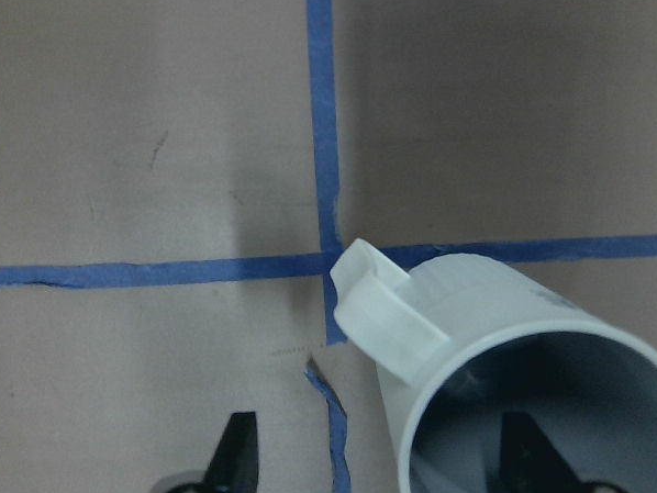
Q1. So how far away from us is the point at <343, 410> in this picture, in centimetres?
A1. That's 23.7 centimetres.

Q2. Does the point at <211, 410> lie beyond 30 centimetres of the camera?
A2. no

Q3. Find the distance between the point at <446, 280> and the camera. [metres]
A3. Somewhere near 0.179 metres.

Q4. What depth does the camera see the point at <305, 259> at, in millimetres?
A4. About 223 millimetres.

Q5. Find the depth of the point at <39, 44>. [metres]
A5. It's roughly 0.204 metres from the lens.

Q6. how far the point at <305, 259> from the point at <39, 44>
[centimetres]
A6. My estimate is 13.7 centimetres.

